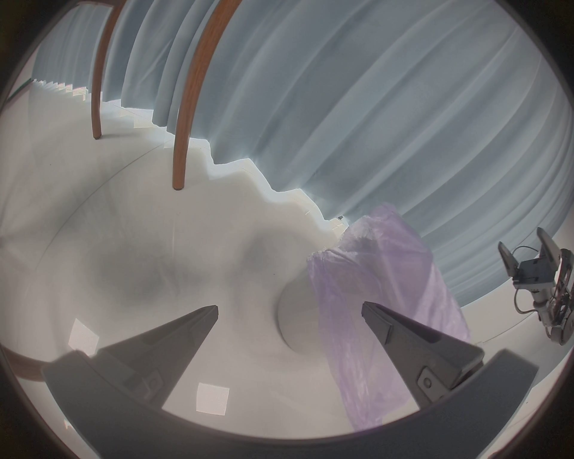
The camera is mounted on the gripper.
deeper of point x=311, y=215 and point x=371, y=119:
point x=311, y=215
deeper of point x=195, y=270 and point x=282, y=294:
point x=282, y=294
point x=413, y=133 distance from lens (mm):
281
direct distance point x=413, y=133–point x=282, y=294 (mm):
501
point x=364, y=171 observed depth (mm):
398
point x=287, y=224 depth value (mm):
444
